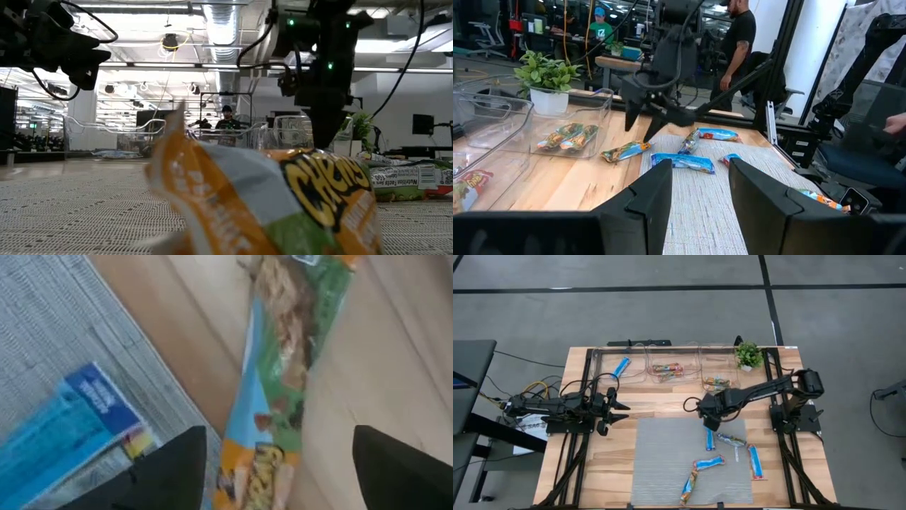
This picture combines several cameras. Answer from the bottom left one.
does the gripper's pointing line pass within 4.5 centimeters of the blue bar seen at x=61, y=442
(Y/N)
N.
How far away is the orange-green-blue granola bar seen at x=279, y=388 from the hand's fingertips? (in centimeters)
3.2
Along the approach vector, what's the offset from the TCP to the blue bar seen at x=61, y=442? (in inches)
0.5
